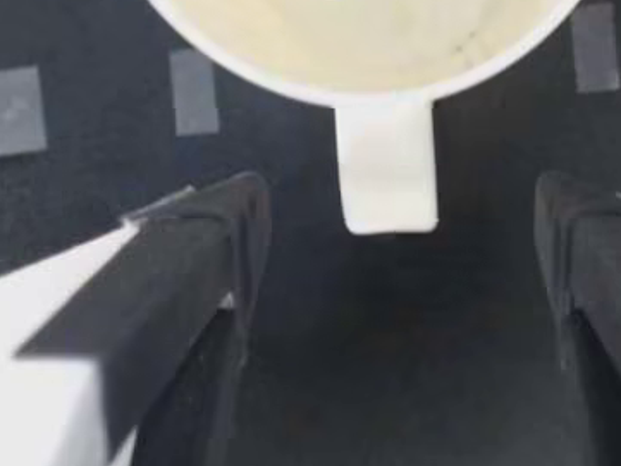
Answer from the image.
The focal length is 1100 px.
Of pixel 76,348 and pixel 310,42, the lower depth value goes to pixel 76,348.
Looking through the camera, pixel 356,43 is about 23.7 centimeters away.
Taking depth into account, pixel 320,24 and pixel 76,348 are 17.3 centimeters apart.
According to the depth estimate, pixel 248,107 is 24.6 centimeters from the camera.
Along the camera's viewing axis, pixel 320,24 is 23.8 centimeters out.
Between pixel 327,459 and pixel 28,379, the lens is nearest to pixel 28,379.
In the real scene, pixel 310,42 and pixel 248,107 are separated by 2.1 centimeters, point to point.
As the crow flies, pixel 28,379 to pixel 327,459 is 18.5 centimeters.
